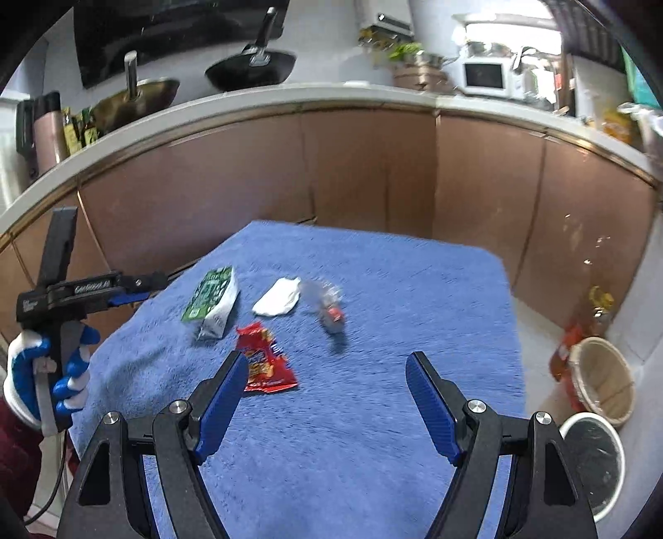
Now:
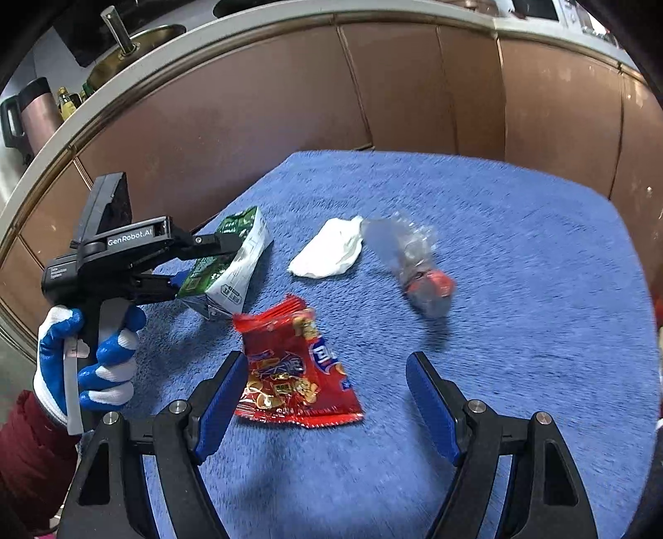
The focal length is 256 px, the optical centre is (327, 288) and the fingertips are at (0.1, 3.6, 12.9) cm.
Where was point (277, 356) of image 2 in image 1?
[253, 350]
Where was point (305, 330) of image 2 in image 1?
[267, 336]
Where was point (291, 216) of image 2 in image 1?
[252, 273]
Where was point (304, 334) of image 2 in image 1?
[266, 338]
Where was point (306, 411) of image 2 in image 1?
[267, 382]
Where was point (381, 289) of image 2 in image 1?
[309, 322]
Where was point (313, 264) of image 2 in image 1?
[268, 307]
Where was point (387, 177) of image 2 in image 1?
[320, 249]
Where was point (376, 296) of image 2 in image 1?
[306, 326]
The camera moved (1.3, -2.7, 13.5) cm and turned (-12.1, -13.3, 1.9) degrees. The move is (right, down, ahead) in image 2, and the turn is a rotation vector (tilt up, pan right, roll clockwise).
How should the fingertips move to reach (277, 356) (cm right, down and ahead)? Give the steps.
In image 1: (253, 350)
Lens distortion: small
Corrected for the turn = (253, 350) rotated by (12.1, 13.3, -1.9) degrees = (317, 295)
Shift in y = 295 − 356 = -61 px
Pixels from centre = 295 − 288 = 7 px
Depth = (focal length × move down − pixels from centre × move ahead) ÷ shift = (256 × (-2.7) − 7 × 13.5) ÷ (-61) = (-691.2 − 94.5) ÷ (-61) = -785.7 ÷ (-61) = 12.9 cm
Right of the camera ≈ -2.6 cm
Down from the camera ≈ 3.6 cm
From the fingertips = (right, down, depth) − fingertips = (-2.6, 3.6, 12.9) − (0.1, 3.6, 12.9) = (-2.7, 0.0, 0.0) cm
Would closing now pinch that exact spot? maybe
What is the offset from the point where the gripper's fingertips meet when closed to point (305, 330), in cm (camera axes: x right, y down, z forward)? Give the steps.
In image 1: (267, 336)
Lens distortion: small
Corrected for the turn = (267, 336) rotated by (12.1, 13.3, -1.9) degrees = (329, 282)
Shift in y = 282 − 330 = -48 px
Pixels from centre = 282 − 288 = -6 px
Depth = (focal length × move down − pixels from centre × move ahead) ÷ shift = (256 × (-2.7) − (-6) × 13.5) ÷ (-48) = (-691.2 − (-81)) ÷ (-48) = -610.2 ÷ (-48) = 12.7 cm
Right of the camera = (x − centre x) × depth ÷ focal length = (305 − 327) × 12.7 ÷ 256 = -1.1 cm
Down from the camera = (y − centre y) × depth ÷ focal length = (330 − 288) × 12.7 ÷ 256 = 2.1 cm
From the fingertips = (right, down, depth) − fingertips = (-1.1, 2.1, 12.7) − (0.1, 3.6, 12.9) = (-1.2, -1.5, -0.2) cm
Would closing now pinch that exact spot? maybe
